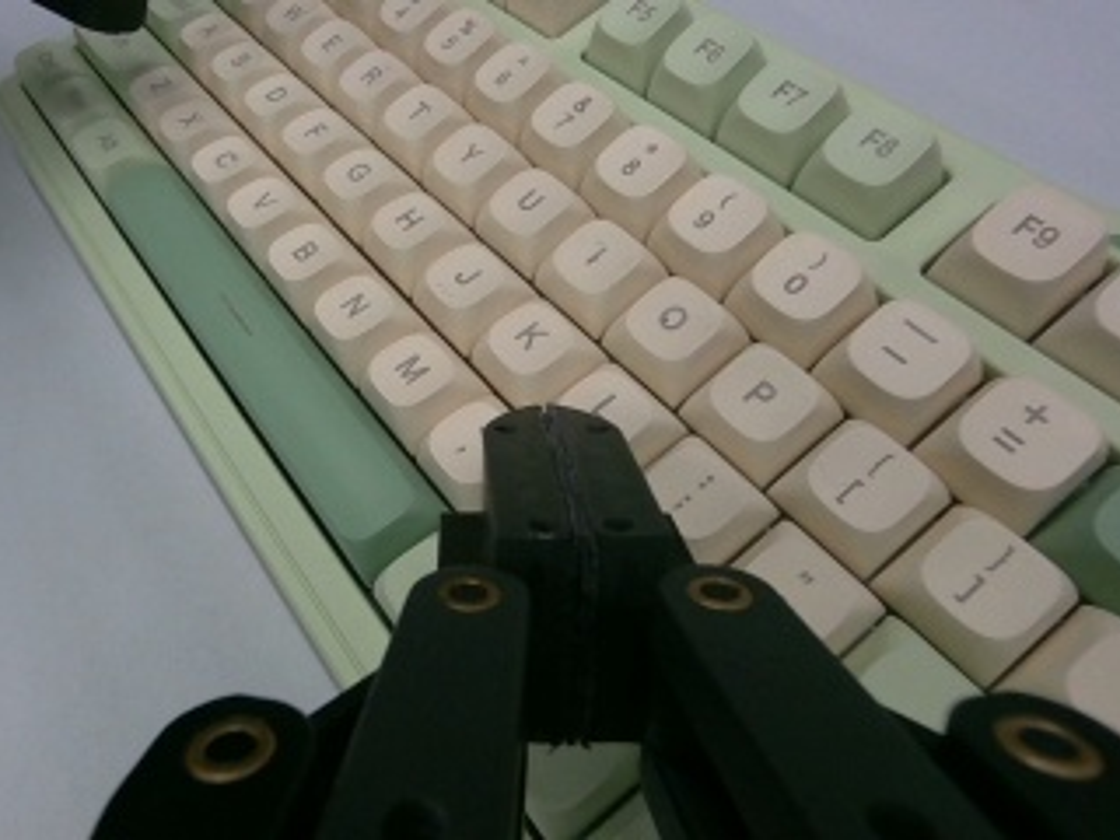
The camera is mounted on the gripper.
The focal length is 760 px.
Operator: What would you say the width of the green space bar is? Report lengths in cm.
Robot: 1.7
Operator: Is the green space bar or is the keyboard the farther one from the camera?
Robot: keyboard
